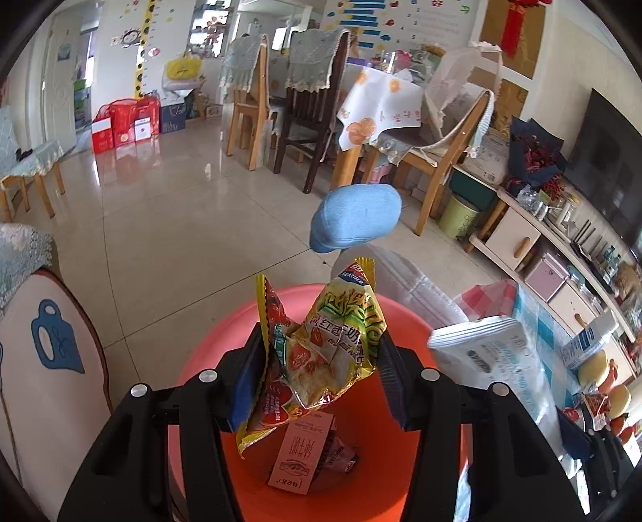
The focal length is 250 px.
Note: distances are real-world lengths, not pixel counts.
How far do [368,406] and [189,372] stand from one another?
0.221m

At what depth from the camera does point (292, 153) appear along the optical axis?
1.706 meters

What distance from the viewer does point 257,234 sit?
1046 mm

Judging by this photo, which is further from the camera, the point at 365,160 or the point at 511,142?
the point at 365,160

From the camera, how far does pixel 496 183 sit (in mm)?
1120

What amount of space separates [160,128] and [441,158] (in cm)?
264.4

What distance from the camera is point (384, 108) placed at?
3.134 feet

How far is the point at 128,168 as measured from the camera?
4.266ft

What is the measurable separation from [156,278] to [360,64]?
1.250 meters

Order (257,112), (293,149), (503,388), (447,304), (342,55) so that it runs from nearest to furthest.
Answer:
(503,388) → (447,304) → (342,55) → (257,112) → (293,149)

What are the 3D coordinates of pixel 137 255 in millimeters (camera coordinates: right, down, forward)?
(-757, -43, 801)

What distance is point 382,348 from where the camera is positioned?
9.7 centimetres

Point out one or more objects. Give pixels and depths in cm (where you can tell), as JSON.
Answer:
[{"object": "orange bin", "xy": [401, 482]}, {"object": "crumpled snack wrapper", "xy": [321, 353], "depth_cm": 10.0}]

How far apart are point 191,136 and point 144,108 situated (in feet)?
2.164

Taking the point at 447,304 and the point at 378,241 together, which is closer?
the point at 447,304

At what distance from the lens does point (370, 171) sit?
1.330 meters

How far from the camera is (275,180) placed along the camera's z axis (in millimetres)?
1445

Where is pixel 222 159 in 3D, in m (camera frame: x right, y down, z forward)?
(-0.731, -0.776, 1.578)
